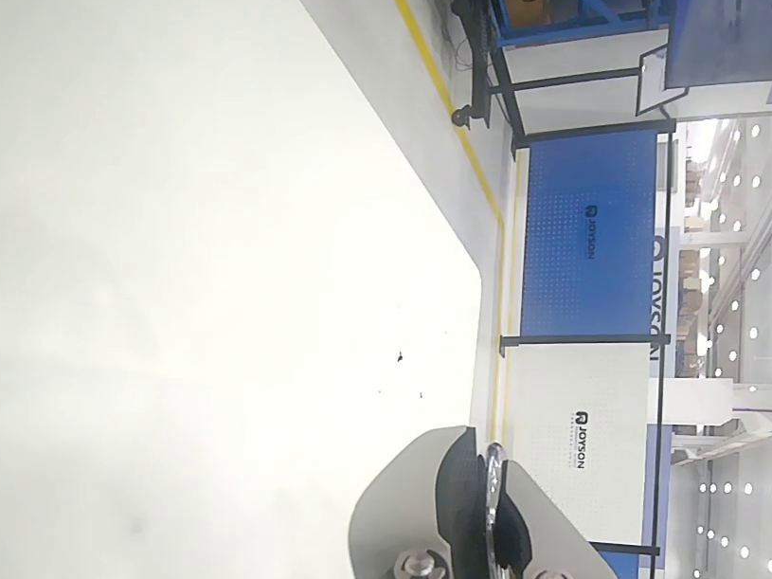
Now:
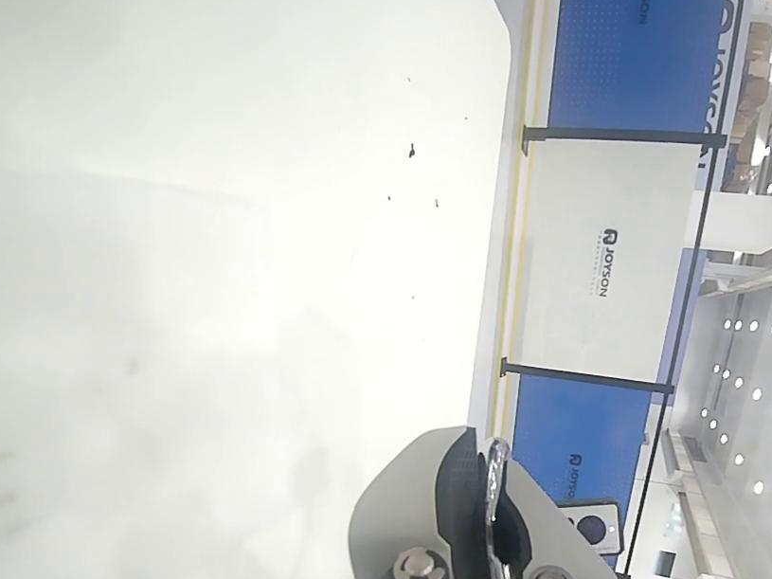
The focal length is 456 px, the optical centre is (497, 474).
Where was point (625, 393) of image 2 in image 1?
[613, 557]
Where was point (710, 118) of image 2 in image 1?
[656, 323]
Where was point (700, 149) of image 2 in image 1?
[650, 346]
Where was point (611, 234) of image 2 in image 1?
[582, 416]
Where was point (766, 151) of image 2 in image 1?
[709, 343]
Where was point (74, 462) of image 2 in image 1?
out of view
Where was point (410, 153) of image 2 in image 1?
[398, 358]
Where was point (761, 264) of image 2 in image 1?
[722, 434]
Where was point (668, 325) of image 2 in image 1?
[645, 491]
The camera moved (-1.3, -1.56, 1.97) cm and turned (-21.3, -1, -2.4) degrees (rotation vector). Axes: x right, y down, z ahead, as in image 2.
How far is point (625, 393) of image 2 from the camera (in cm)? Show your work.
In image 1: (613, 557)
Lens distortion: small
With the camera's turn undone = (613, 557) rotated by (21.3, 1, 2.4) degrees = (622, 391)
Shift in x = 622 - 625 = -3 px, too small to triangulate
Estimated depth ≈ 301.4 cm
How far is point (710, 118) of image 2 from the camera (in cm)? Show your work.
In image 1: (656, 323)
Lens distortion: too large to triangulate
Estimated depth ≈ 231.8 cm
